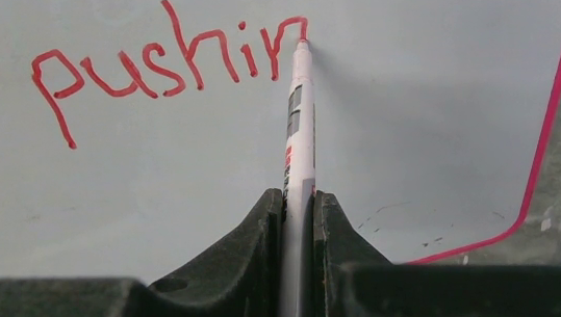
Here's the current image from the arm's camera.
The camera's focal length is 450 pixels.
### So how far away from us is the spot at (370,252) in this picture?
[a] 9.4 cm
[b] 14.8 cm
[a] 9.4 cm

